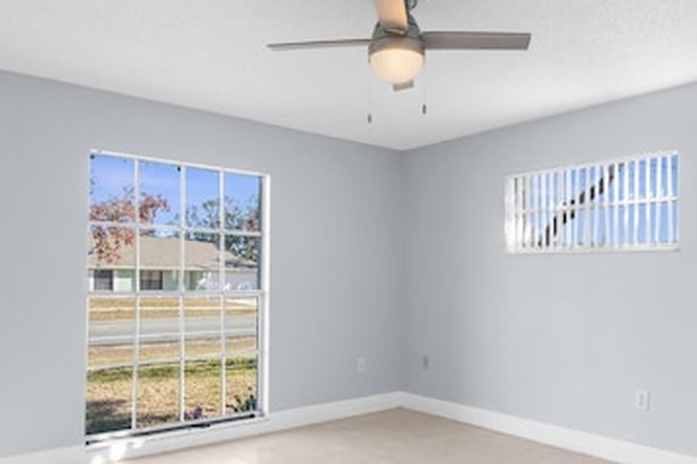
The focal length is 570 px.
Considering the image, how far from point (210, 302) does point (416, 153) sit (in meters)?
2.58

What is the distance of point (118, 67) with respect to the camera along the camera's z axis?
3.87 meters

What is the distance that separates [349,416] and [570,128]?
3.31 m

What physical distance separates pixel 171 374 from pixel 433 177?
357 centimetres

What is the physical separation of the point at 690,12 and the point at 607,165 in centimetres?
165

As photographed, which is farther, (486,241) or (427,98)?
(486,241)

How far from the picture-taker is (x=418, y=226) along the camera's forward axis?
5.90 meters

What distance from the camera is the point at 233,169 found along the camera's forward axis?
4.99 metres

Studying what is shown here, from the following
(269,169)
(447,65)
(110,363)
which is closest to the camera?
(447,65)

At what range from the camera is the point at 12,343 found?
3.90 metres

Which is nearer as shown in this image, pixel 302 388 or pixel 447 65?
pixel 447 65

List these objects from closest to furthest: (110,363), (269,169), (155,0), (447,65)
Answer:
(155,0) < (447,65) < (110,363) < (269,169)

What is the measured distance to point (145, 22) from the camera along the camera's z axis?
3168 millimetres

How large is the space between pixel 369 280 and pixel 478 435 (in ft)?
6.08

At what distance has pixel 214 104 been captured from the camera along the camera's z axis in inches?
183

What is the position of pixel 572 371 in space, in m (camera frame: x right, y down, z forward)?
(1.80, 1.12, 4.40)

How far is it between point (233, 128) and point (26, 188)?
1655 millimetres

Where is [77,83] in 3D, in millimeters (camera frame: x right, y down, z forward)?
(-1903, -1039, 4235)

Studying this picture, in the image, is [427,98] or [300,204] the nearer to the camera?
[427,98]

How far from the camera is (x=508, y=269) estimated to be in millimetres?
4989

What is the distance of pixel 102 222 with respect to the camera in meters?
4.39

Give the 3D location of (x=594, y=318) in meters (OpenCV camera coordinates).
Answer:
(1.93, 0.68, 4.30)

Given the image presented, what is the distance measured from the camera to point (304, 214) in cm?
537
